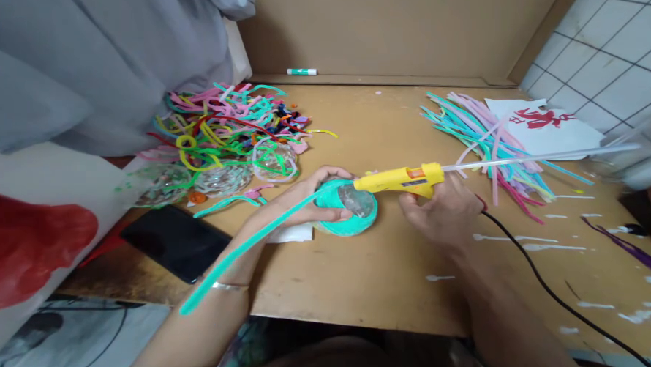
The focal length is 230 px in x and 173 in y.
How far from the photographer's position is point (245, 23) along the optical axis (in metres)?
0.61

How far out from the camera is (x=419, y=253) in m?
0.35

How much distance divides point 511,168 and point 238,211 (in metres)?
0.50

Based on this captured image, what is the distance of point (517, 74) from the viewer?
605 mm

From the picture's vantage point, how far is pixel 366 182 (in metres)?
0.28

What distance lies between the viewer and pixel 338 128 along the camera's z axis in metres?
0.53

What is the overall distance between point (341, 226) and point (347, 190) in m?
0.06

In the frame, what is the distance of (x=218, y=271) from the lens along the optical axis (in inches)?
5.86

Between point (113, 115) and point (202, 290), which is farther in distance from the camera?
point (113, 115)

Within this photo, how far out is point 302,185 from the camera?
310 millimetres

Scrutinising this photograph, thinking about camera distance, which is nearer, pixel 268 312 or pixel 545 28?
pixel 268 312

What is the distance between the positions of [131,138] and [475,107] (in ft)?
2.30

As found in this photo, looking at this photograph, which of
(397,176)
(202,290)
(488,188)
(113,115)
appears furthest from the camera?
(488,188)

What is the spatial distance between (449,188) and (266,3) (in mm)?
847

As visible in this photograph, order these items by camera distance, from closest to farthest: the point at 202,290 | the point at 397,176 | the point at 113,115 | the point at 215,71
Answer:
the point at 202,290 < the point at 397,176 < the point at 113,115 < the point at 215,71

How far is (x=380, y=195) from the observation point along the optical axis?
39.2cm

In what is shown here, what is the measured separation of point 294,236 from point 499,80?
2.691ft

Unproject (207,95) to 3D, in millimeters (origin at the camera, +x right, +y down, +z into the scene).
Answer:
(-239, -237, 440)

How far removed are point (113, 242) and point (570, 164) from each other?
81.3 centimetres

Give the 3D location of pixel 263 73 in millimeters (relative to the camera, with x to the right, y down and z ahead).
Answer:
(-205, -479, 694)

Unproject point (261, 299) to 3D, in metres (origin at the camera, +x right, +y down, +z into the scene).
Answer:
(-0.080, 0.191, 0.332)

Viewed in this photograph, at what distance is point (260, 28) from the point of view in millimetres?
615

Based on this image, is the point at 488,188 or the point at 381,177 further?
the point at 488,188
